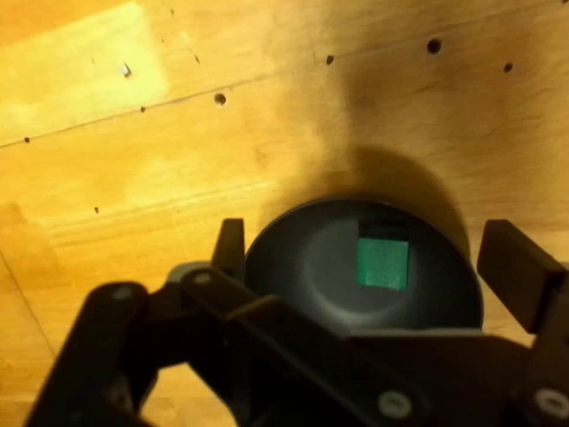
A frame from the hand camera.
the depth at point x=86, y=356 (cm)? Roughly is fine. 9 cm
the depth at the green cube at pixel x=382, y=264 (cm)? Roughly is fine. 34 cm
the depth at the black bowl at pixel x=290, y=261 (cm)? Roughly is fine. 37 cm
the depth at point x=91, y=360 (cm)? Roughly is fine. 8 cm
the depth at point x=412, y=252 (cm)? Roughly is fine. 35 cm
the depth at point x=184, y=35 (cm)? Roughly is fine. 34 cm
